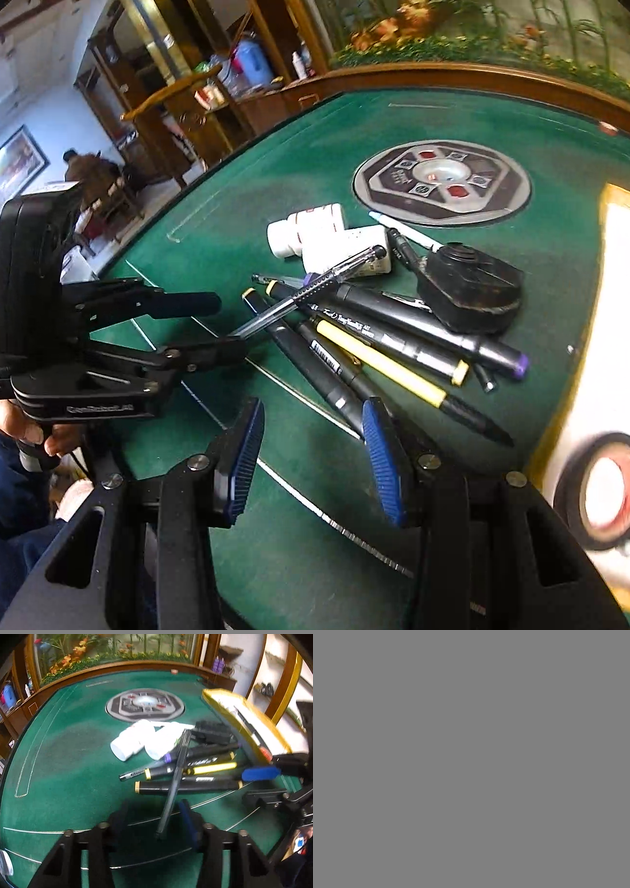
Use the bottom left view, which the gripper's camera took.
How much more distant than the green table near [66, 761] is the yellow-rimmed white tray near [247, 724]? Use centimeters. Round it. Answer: 10cm
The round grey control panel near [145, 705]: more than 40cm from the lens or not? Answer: No
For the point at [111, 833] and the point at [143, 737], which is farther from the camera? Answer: The point at [143, 737]
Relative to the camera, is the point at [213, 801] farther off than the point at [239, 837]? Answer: Yes
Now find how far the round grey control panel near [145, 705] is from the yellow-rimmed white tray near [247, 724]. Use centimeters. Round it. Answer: 28cm
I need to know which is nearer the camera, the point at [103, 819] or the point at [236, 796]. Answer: The point at [103, 819]
